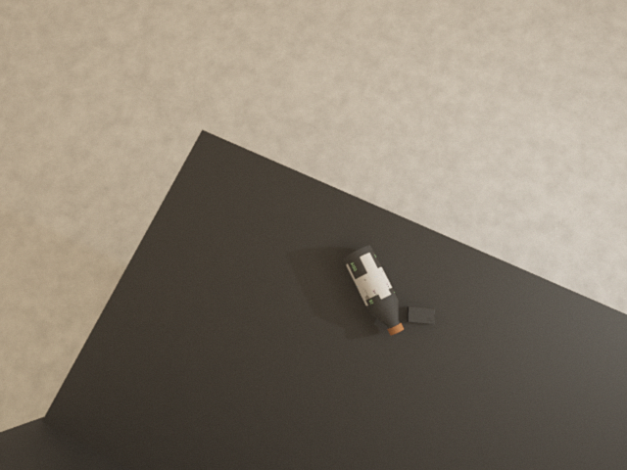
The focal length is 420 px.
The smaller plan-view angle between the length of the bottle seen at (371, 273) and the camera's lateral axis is 64°.
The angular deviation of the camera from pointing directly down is 11°.
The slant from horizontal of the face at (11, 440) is 90°.
